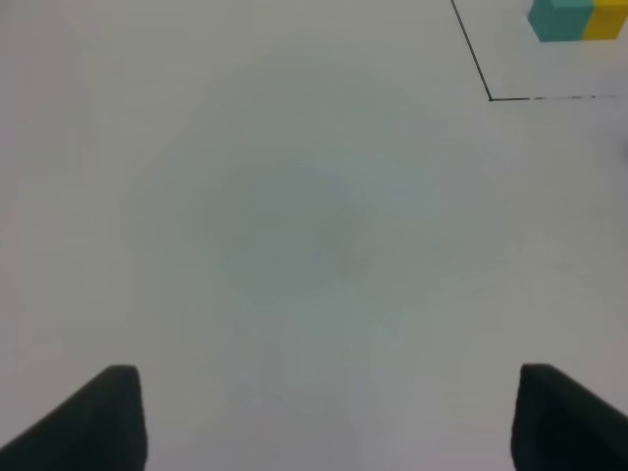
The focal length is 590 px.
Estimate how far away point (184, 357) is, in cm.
37.2
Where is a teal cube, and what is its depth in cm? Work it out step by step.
Location: (556, 20)
Opposite edges: (529, 21), (587, 21)
Apparent span = 587 - 529 = 58 px
Actual span ≈ 5.4 cm
Depth = focal length * actual span / apparent span = 590 * 5.4 / 58 = 54.9 cm
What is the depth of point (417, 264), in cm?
42.1
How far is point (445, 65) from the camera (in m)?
0.556
